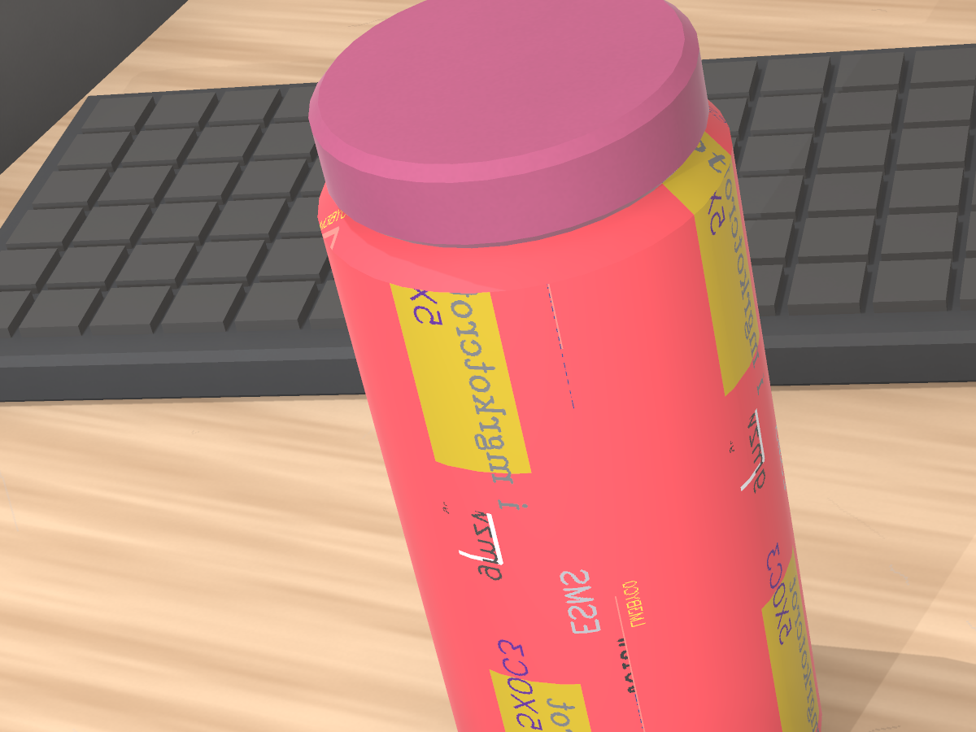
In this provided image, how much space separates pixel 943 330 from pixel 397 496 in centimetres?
16.8

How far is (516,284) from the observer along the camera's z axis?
376 millimetres

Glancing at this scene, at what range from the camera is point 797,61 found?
2.122ft

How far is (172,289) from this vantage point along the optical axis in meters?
0.62

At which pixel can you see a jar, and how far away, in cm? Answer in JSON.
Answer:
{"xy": [567, 365], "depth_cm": 38.4}

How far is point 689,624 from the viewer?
0.42 m

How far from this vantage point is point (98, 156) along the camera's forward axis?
678 mm

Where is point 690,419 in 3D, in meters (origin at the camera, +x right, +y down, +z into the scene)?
(0.032, 0.008, 0.399)

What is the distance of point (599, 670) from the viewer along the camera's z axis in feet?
1.38

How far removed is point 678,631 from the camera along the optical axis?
41.9 cm

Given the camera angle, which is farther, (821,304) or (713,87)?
(713,87)

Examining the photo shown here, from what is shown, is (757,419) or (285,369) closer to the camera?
(757,419)

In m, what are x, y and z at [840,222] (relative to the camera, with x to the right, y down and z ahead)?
(0.082, -0.033, 0.582)

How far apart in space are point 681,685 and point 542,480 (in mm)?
51

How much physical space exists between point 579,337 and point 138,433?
23.7 cm

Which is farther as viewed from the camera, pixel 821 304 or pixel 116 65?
pixel 116 65

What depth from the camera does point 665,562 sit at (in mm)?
410

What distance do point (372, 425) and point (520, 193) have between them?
218 millimetres
